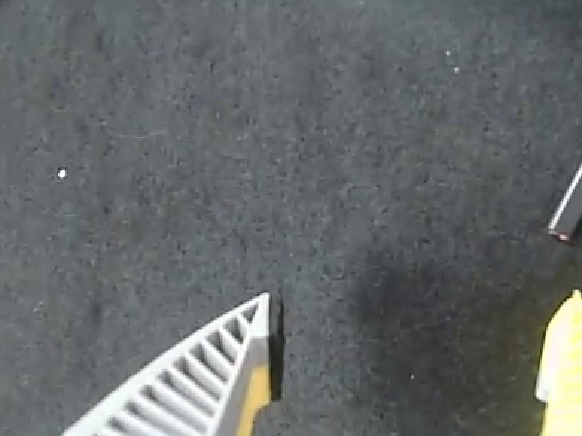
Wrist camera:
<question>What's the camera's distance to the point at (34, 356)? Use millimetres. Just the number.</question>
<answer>165</answer>
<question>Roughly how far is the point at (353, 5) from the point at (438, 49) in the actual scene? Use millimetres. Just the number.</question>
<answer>21</answer>
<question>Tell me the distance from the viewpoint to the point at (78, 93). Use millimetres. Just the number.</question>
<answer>167</answer>
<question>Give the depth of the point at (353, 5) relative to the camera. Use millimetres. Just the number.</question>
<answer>145</answer>
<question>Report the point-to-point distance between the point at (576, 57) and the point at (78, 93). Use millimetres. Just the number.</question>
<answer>114</answer>
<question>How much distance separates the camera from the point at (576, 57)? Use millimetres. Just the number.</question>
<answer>128</answer>
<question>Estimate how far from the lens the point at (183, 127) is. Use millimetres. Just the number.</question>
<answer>156</answer>
